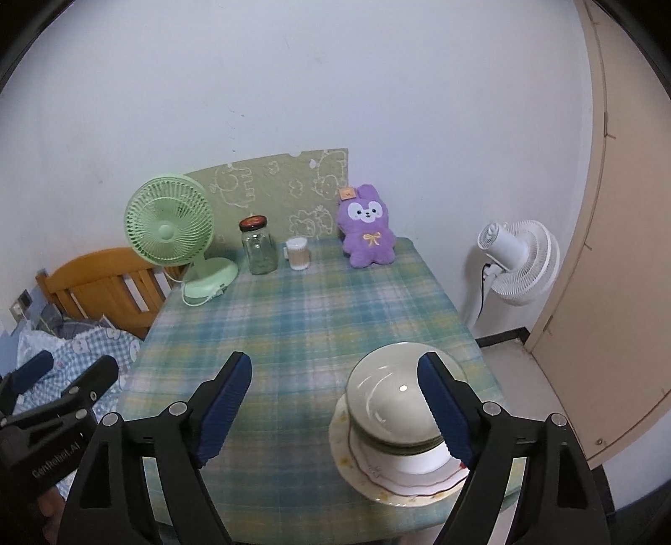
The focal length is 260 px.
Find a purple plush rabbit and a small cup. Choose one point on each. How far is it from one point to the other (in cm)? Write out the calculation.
Purple plush rabbit: at (368, 228), depth ≈ 62.8 cm
Small cup: at (297, 253), depth ≈ 63.8 cm
Difference in the image plane ≈ 18.6 cm
Depth difference = 63.8 − 62.8 = 1.0 cm
Total distance = √(difference in the image plane² + depth difference²) = √(18.6² + 1.0²) = 18.6 cm
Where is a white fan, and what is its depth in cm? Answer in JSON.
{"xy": [520, 260], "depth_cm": 62.9}
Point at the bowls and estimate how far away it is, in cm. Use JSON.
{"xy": [387, 398], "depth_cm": 23.6}
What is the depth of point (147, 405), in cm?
35.1
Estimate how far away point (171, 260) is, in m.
0.496
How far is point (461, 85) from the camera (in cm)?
49.8
